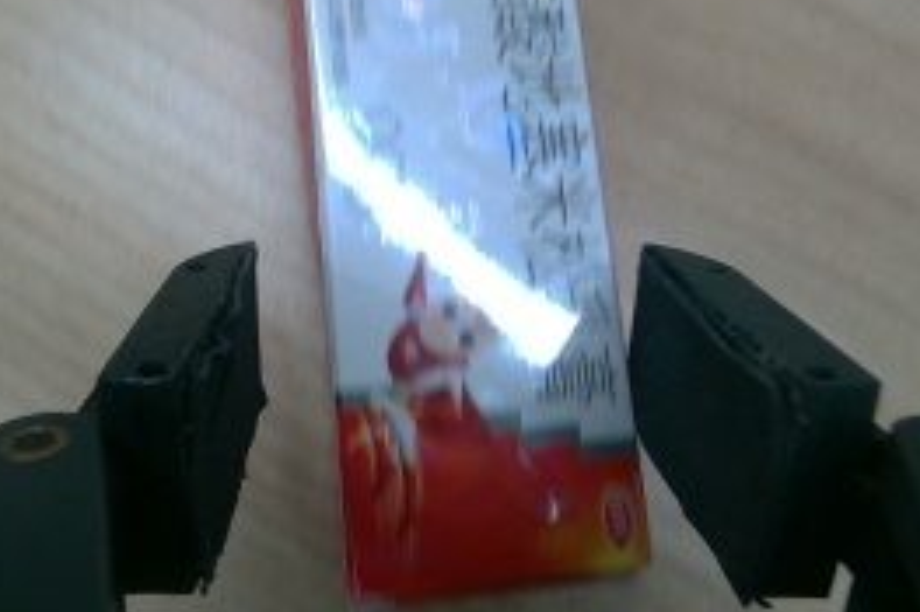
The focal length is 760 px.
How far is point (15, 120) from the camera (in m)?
0.13
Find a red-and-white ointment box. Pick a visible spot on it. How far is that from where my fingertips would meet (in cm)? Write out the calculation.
Where the fingertips would meet: pixel (439, 309), depth ≈ 11.2 cm
Red-and-white ointment box: pixel (487, 442), depth ≈ 10.6 cm
Ahead = object depth - fingertip depth = 10.6 - 11.2 = -0.6 cm
Right of the fingertips ≈ 0.6 cm
Down from the fingertips ≈ 1.8 cm
Straight-line distance = √(ahead² + right² + down²) = √((-0.6)² + 0.6² + 1.8²) = 2.0 cm
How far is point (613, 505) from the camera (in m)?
0.10
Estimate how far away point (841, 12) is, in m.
0.14
